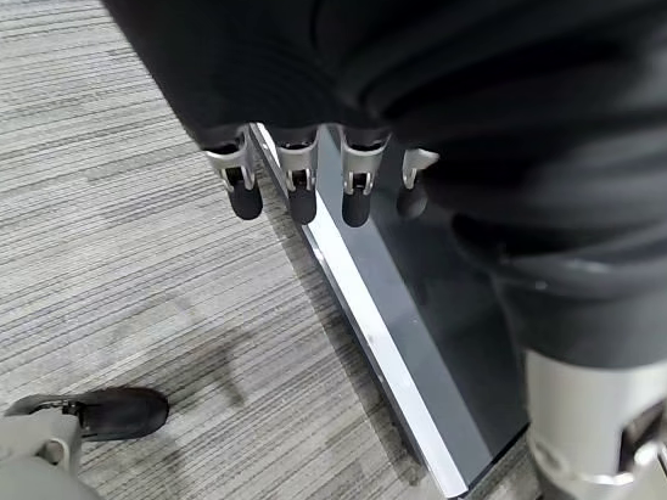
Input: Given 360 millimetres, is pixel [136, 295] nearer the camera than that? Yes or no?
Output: No.
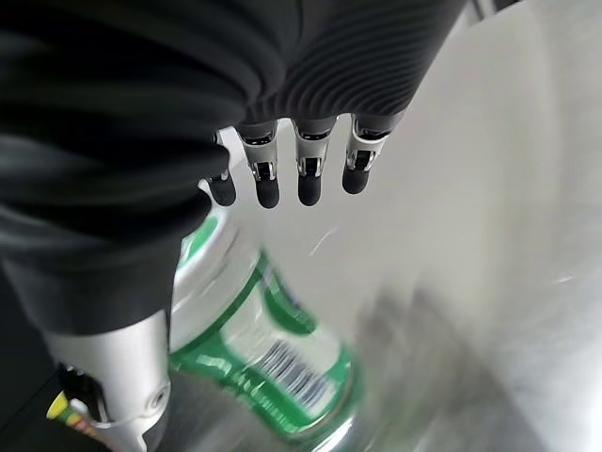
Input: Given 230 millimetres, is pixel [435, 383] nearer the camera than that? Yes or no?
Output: Yes.
